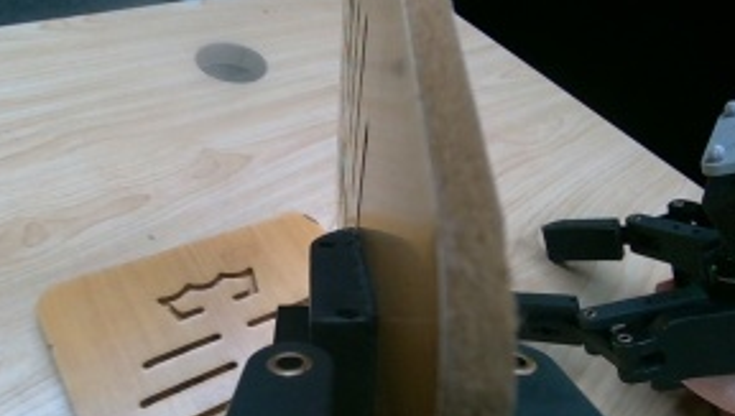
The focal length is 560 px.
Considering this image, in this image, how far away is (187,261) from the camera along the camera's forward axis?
25.0cm

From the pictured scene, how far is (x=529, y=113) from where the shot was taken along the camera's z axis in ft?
1.470

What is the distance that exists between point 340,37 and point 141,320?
29.9 cm

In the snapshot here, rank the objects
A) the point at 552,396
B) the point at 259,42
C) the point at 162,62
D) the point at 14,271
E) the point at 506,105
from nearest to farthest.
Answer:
the point at 552,396, the point at 14,271, the point at 162,62, the point at 259,42, the point at 506,105

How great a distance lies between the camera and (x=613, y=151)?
44.2 centimetres

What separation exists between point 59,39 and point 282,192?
7.30 inches

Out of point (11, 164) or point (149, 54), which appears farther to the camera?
point (149, 54)

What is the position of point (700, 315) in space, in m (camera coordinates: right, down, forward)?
(0.125, 0.041, 0.220)

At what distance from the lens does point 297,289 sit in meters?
0.257

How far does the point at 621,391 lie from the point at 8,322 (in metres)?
0.286

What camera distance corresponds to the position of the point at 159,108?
0.329m

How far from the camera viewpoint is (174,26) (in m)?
0.396

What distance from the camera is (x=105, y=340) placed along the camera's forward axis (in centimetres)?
21.1

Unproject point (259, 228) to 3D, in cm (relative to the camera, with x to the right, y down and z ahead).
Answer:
(-5.5, 1.0, 27.6)

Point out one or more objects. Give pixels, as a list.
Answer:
- lifted board (414, 195)

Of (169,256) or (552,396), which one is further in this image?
(169,256)

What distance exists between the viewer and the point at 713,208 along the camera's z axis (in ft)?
0.739

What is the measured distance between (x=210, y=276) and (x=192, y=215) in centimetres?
4.6
